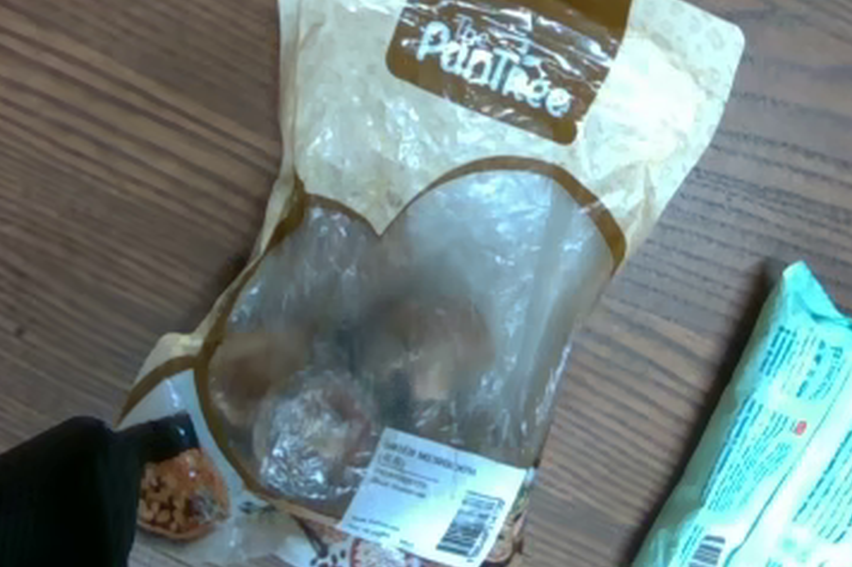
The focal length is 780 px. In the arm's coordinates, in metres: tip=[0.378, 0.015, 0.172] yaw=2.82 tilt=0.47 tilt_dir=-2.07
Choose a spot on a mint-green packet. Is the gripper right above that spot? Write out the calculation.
Mint-green packet: pixel (759, 551)
Where the gripper would land: (450, 301)
Gap right in the picture: about 0.107 m
Gap up in the picture: about -0.087 m
Picture right, in the arm's axes = (cos(yaw), sin(yaw)) = (cos(2.82), sin(2.82)) = (-0.949, 0.316)
Picture up, in the arm's axes = (-sin(yaw), cos(yaw)) = (-0.316, -0.949)
Move = gap right * picture right + gap up * picture up = 0.107 * (-0.949, 0.316) + (-0.087) * (-0.316, -0.949) = (-0.074, 0.116) m
Target = tip + move = (0.378, 0.015) + (-0.074, 0.116) = (0.304, 0.131) m
Length of the move = sqrt((-0.074)^2 + 0.116^2) = 0.138 m
Lined up (within 0.02 m)? 0.138 >= 0.02, so no
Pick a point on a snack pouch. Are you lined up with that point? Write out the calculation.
Snack pouch: pixel (508, 82)
Where the gripper would land: (450, 301)
Gap right in the picture: about 0.018 m
Gap up in the picture: about 0.070 m
Picture right, in the arm's axes = (cos(yaw), sin(yaw)) = (cos(2.82), sin(2.82)) = (-0.949, 0.316)
Picture up, in the arm's axes = (-sin(yaw), cos(yaw)) = (-0.316, -0.949)
Move = gap right * picture right + gap up * picture up = 0.018 * (-0.949, 0.316) + 0.070 * (-0.316, -0.949) = (-0.039, -0.061) m
Target = tip + move = (0.378, 0.015) + (-0.039, -0.061) = (0.339, -0.046) m
Length of the move = sqrt((-0.039)^2 + (-0.061)^2) = 0.072 m
Lined up (within 0.02 m)? 0.072 >= 0.02, so no
